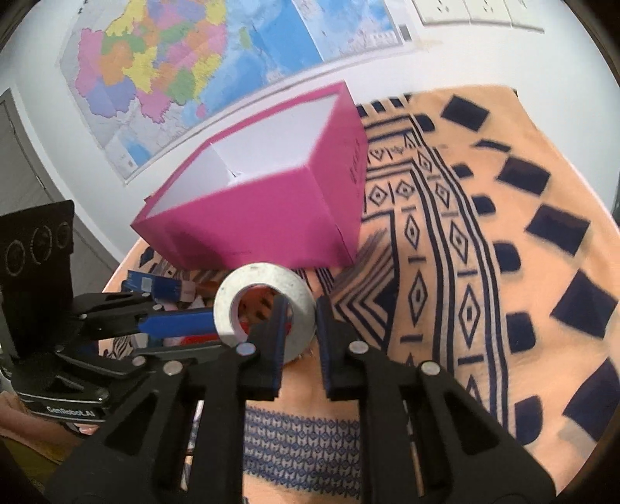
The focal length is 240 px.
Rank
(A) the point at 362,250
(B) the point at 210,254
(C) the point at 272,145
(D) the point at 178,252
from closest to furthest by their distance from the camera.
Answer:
(A) the point at 362,250 < (B) the point at 210,254 < (D) the point at 178,252 < (C) the point at 272,145

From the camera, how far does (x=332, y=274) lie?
21.1 centimetres

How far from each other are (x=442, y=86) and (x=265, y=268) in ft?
1.259

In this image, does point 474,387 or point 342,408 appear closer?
point 474,387

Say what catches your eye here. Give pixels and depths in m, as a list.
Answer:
- pink box (271, 217): 0.183 m
- cloth (464, 271): 0.150 m

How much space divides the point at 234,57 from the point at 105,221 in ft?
3.880

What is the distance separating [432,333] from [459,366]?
31 millimetres

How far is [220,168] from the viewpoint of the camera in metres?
0.449

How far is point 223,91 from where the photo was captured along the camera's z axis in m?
0.378

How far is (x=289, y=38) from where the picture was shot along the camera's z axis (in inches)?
10.99

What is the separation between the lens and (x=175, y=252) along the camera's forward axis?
0.291 meters

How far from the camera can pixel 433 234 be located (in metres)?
0.187

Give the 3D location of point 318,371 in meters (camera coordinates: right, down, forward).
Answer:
(0.012, 0.091, 0.152)

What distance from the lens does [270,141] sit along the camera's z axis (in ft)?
1.286

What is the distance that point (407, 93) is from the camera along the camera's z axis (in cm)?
29.4

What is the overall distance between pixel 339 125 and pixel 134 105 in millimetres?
576

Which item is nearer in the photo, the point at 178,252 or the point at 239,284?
the point at 239,284

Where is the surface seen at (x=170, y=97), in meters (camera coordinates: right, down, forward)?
(-0.293, -0.329, 0.403)
